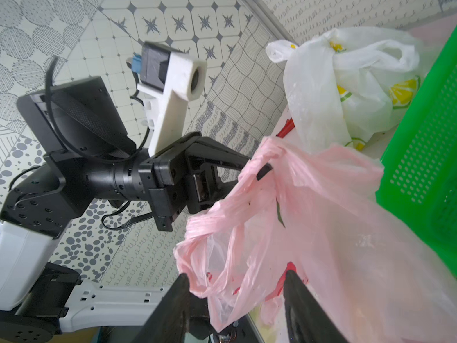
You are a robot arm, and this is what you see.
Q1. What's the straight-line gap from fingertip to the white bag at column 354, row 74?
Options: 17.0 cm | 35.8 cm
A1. 35.8 cm

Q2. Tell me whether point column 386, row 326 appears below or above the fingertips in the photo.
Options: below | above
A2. below

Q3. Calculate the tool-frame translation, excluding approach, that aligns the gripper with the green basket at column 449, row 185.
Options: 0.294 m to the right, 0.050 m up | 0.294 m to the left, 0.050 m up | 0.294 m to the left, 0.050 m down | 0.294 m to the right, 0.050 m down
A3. 0.294 m to the right, 0.050 m down

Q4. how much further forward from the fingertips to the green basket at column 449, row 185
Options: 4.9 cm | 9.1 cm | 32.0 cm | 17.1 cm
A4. 17.1 cm

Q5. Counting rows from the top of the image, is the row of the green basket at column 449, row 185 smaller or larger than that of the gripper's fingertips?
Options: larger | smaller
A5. smaller

